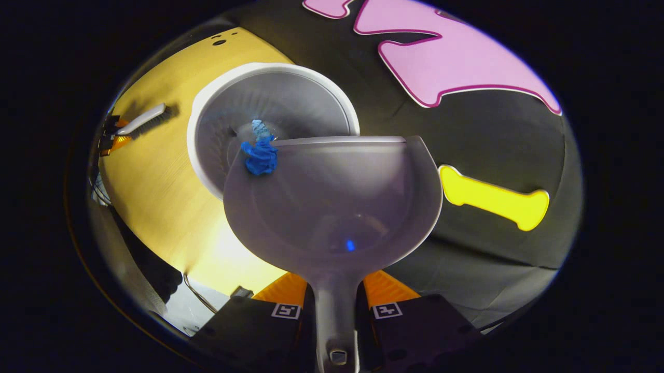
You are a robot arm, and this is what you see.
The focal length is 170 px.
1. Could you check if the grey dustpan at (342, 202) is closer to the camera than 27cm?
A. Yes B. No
A.
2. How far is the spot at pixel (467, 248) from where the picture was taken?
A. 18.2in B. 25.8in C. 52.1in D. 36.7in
A.
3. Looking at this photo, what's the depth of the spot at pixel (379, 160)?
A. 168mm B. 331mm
A.
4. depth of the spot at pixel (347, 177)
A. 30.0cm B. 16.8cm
B.
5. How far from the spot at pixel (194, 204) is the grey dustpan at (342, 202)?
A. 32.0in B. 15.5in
B.
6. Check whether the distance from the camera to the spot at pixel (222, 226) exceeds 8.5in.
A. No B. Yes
B.
